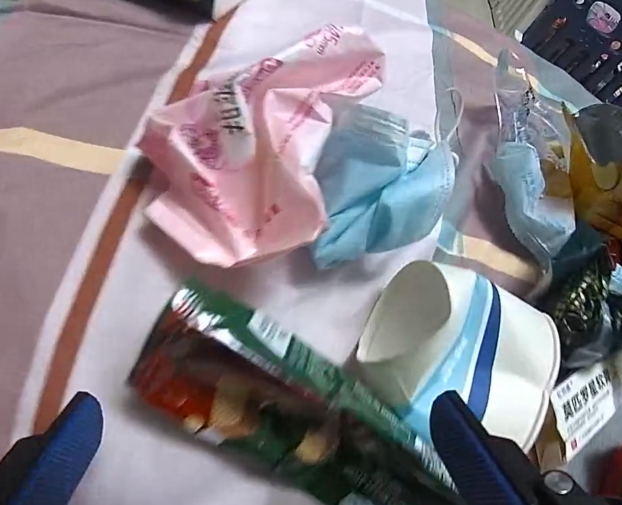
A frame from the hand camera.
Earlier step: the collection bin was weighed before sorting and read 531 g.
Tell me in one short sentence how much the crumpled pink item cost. I can't tell its price from the photo.
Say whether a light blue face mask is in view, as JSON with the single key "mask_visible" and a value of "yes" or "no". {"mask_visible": "yes"}
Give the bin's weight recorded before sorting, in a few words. 531 g
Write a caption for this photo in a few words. Assorted packaging scattered on striped fabric
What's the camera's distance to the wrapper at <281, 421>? It's about 0.125 metres away.
